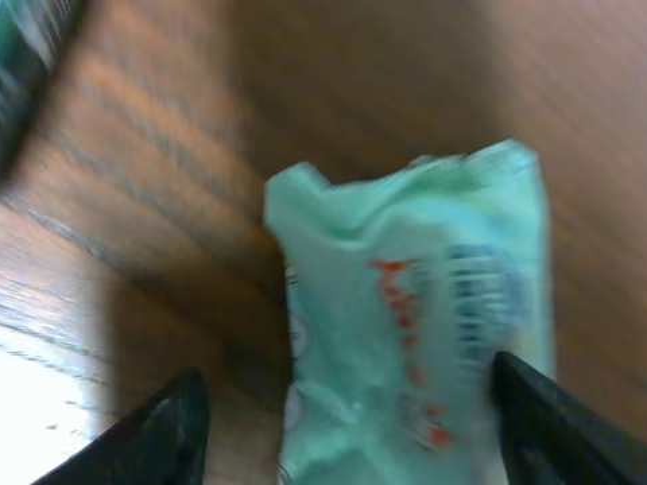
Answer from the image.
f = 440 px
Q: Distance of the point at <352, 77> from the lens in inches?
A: Roughly 4.4 in from the viewpoint.
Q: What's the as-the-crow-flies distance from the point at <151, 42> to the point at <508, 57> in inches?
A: ~3.9 in
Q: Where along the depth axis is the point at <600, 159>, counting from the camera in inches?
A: About 5.6 in from the camera.
